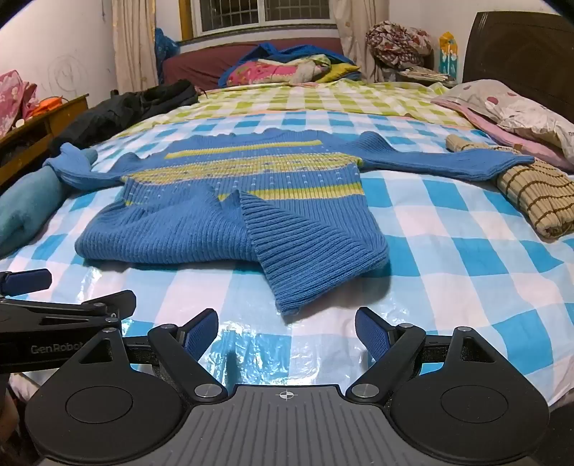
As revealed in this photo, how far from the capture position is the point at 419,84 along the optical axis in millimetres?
1123

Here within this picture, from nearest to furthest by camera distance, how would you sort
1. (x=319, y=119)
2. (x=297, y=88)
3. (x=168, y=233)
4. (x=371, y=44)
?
(x=168, y=233) → (x=319, y=119) → (x=297, y=88) → (x=371, y=44)

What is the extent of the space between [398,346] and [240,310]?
5.63 inches

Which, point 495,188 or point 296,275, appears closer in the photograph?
point 296,275

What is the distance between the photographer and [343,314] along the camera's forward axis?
19.3 centimetres

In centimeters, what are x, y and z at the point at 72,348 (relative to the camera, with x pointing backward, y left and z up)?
(-8.7, 9.8, -4.6)

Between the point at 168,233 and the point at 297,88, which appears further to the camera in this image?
the point at 297,88

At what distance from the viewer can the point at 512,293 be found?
18.8 cm

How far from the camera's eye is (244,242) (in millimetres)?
221

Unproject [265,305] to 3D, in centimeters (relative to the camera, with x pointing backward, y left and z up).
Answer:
(-20.3, 1.7, -4.3)

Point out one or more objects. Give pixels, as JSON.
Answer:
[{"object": "spotted case", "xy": [502, 104]}]

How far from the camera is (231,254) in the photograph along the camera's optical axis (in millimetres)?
227

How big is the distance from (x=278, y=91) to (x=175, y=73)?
159.4 cm

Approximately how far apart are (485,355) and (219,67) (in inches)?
95.36

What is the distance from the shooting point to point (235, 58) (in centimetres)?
175.5

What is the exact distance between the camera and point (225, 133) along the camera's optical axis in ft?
1.80

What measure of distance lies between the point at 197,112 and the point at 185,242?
0.74m

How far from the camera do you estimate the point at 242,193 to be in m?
0.25
